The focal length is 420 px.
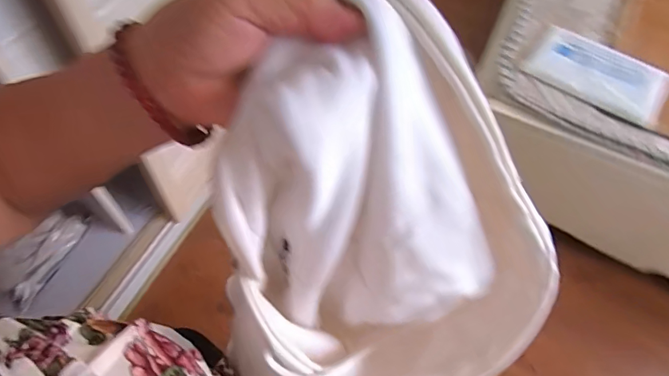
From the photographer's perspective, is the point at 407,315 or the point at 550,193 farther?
the point at 550,193

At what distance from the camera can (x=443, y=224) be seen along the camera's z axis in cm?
23.5

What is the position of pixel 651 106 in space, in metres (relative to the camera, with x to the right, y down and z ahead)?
(0.798, -0.208, 1.117)

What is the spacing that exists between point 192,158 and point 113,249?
36.8cm

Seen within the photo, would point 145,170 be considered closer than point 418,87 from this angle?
No

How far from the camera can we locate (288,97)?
0.179 m

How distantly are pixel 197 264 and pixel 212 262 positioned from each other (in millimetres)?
48

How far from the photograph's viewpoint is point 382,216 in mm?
231

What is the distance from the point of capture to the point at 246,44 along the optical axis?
18.2 centimetres

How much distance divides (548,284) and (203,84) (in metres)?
0.234

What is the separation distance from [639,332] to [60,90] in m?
1.523

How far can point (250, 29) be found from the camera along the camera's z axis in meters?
0.179

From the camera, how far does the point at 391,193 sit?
22.1 centimetres

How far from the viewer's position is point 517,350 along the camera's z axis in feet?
0.941

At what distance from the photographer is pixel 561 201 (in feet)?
4.126

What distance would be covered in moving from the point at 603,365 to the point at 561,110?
0.719 metres

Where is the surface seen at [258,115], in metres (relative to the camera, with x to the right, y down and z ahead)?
(-0.038, -0.036, 0.207)

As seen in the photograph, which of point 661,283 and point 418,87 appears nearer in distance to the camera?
point 418,87

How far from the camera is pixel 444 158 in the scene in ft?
0.707

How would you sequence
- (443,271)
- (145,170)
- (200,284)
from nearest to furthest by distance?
(443,271)
(145,170)
(200,284)

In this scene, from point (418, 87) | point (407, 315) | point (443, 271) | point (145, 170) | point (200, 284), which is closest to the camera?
point (418, 87)

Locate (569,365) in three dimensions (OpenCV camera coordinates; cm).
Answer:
(65.0, 49.4, 122.5)
